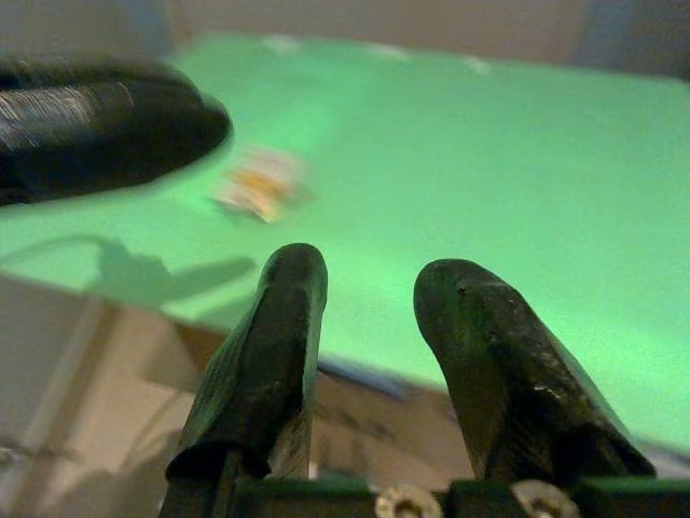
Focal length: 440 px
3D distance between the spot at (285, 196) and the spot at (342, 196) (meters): 0.049
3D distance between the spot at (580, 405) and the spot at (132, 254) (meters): 0.342
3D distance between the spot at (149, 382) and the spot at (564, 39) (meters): 1.107
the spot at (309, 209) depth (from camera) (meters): 0.366
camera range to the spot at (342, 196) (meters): 0.379
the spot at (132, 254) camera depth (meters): 0.338
